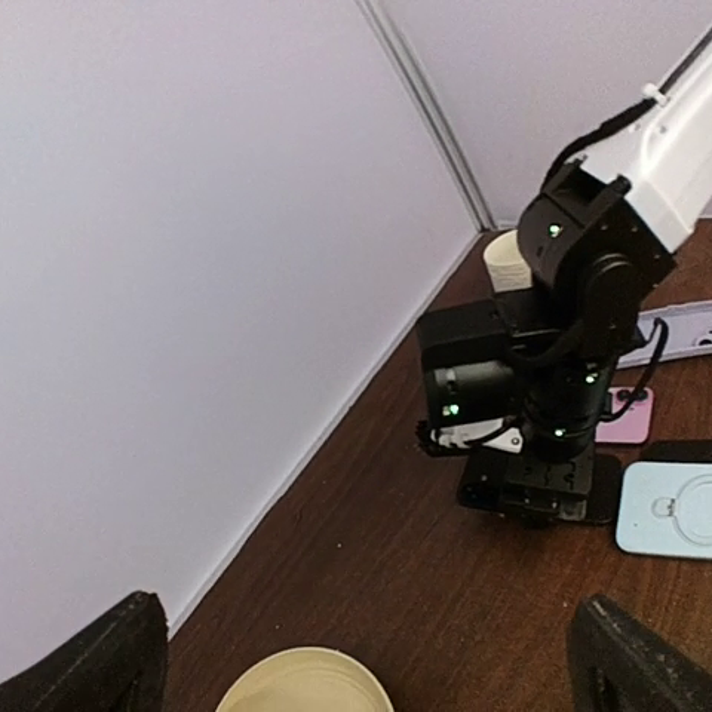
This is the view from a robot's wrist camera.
Query: If a crop mistakenly cut the phone case at (691,511) out of the photo, which half was kept, left or right?
Result: Left
Query: Which vertical line of a 3x3 composition grid lies closer to the phone case at (691,511): right or left?
Result: Right
Query: If a perception system reported the pink phone's side relative to the gripper in the camera view without error, which side would it report, right or left?
Result: Right
